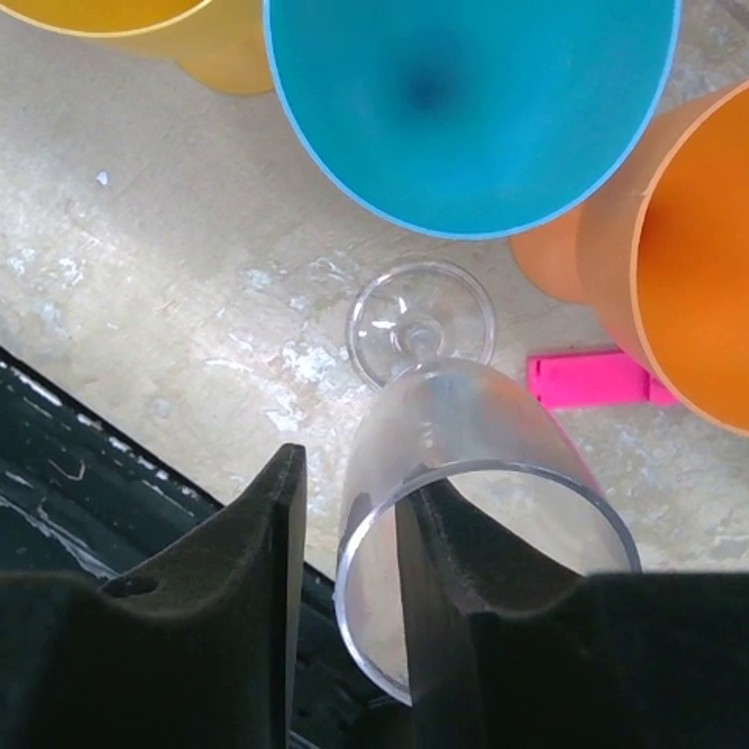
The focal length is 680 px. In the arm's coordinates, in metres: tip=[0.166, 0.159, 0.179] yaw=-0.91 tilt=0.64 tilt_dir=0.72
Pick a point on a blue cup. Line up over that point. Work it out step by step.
Blue cup: pixel (489, 152)
Where the gripper would land: (370, 323)
Gap right in the picture ≈ 0.038 m
Gap up in the picture ≈ 0.070 m
Picture right, in the arm's axes = (cos(yaw), sin(yaw)) = (cos(-0.91), sin(-0.91)) = (0.614, -0.790)
Picture up, in the arm's axes = (-sin(yaw), cos(yaw)) = (0.790, 0.614)
Move = gap right × picture right + gap up × picture up = 0.038 × (0.614, -0.790) + 0.070 × (0.790, 0.614) = (0.079, 0.013) m
Goal = tip + move = (0.166, 0.159) + (0.079, 0.013) = (0.245, 0.172) m
Length of the move = √(0.079² + 0.013²) = 0.080 m
Lined up already (within 0.02 m)? 0.080 ≥ 0.02, so no
